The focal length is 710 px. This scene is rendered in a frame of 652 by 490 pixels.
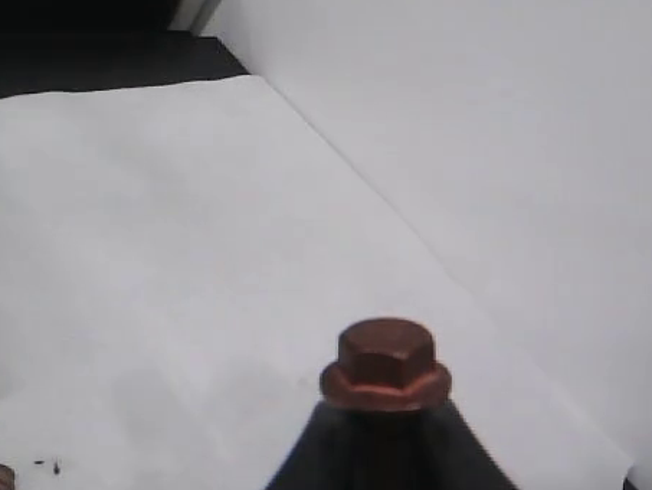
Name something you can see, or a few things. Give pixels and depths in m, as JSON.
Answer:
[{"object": "copper bolt", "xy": [385, 368], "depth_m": 0.102}, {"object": "white cloth", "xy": [173, 226], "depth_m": 0.563}]

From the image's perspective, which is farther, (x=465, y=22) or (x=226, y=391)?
(x=465, y=22)

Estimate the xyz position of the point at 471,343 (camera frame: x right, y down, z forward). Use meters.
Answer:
(0.141, 0.096, 0.682)

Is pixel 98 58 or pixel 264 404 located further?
pixel 98 58

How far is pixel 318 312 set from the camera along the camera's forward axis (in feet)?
1.949

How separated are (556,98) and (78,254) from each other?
41.8cm

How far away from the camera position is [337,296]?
2.040ft

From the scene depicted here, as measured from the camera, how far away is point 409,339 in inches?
4.13

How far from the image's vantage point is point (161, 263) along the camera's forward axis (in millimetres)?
530

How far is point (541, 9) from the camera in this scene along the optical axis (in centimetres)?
61.2

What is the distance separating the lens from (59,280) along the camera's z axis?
46.8 cm

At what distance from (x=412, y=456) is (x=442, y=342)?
1.861ft

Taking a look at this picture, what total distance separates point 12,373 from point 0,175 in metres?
0.155

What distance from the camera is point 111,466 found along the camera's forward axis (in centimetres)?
40.5

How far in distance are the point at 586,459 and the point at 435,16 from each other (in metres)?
0.441

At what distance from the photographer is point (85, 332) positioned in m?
0.453

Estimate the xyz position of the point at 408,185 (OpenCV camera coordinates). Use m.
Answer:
(0.085, -0.062, 0.735)
